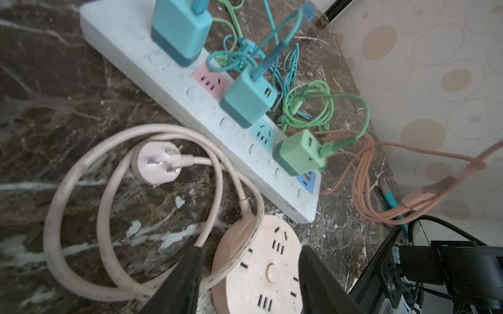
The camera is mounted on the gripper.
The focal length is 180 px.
[request] How much jaw opening does the plug located at x=249, y=98 require?
[reply] 49 millimeters.
